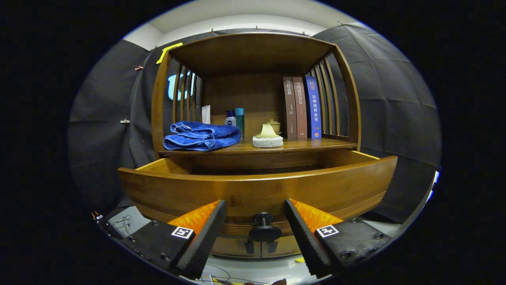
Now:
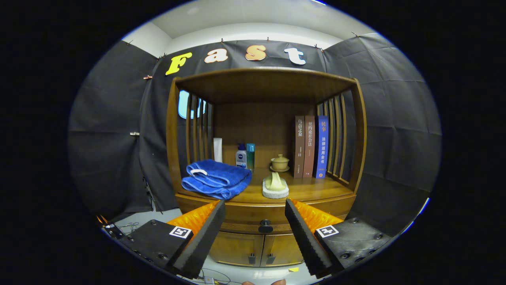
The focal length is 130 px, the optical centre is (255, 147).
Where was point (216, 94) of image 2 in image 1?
[205, 63]
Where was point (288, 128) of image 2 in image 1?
[277, 95]
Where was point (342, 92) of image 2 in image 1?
[325, 56]
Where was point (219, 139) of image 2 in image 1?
[208, 107]
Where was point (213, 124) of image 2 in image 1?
[201, 97]
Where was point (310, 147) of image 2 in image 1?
[301, 105]
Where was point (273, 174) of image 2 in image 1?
[264, 125]
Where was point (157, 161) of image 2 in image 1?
[147, 148]
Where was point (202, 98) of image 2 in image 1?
[192, 70]
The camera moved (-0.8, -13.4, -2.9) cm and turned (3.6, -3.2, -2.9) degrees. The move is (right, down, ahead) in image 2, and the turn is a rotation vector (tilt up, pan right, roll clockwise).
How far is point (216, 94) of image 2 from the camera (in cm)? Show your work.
In image 1: (205, 63)
Lens distortion: too large to triangulate
Depth ≈ 43.3 cm
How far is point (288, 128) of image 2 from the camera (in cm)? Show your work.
In image 1: (277, 95)
Lens distortion: too large to triangulate
Depth ≈ 61.0 cm
